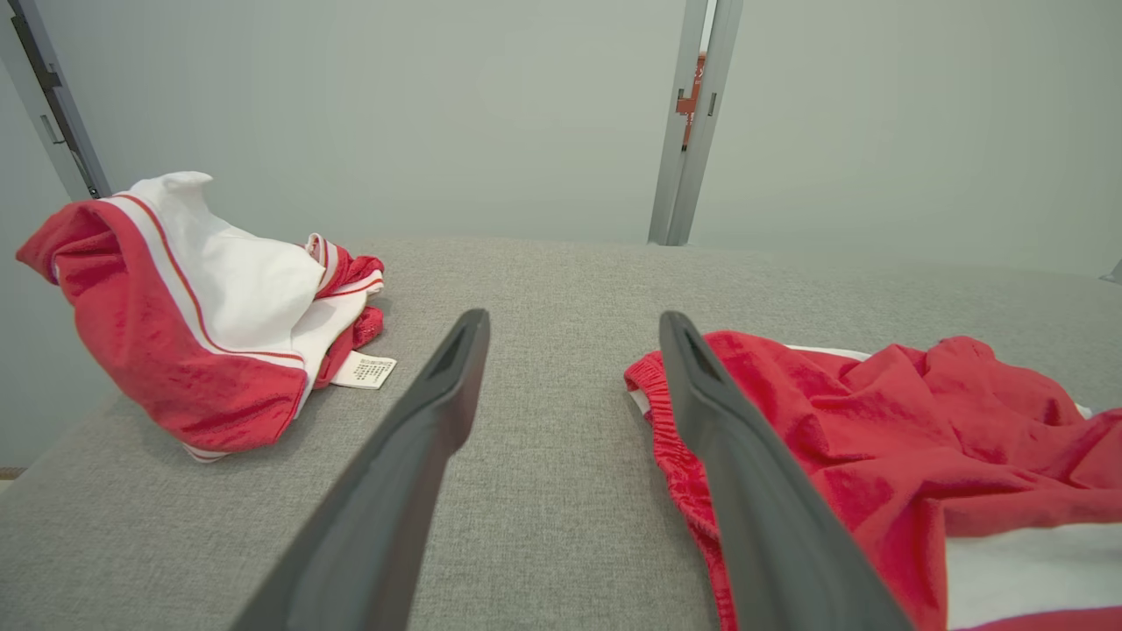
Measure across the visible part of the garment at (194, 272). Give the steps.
Real span ≈ 13.2 cm
Edges: (114, 195), (313, 385)
Span in pixels = sqrt((313 - 114)^2 + (385 - 195)^2) = 275 px
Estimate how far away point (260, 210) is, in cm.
75.5
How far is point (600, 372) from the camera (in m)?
0.28
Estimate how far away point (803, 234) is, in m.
0.79
